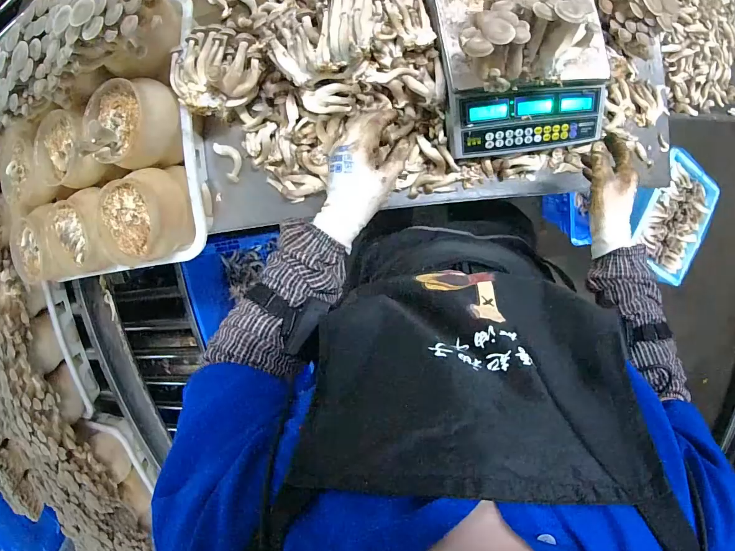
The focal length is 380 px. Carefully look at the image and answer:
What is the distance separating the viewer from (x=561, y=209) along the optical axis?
1224mm

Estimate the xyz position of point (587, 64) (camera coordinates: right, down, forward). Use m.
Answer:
(0.308, -0.309, 0.420)

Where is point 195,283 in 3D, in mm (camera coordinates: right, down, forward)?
(-574, 34, 1173)

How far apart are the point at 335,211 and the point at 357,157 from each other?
0.069 metres

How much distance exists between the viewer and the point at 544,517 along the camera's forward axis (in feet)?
0.513

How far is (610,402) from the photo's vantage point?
0.692 feet

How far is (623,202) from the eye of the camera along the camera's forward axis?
0.391 metres

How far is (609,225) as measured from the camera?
0.394 m

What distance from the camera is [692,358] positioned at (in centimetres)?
177.9

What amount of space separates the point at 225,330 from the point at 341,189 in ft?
0.685

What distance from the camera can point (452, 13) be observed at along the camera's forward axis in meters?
0.412

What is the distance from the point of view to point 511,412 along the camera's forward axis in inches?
8.23

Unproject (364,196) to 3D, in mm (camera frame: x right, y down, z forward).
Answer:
(-5, -90, 430)

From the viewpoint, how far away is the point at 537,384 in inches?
9.01
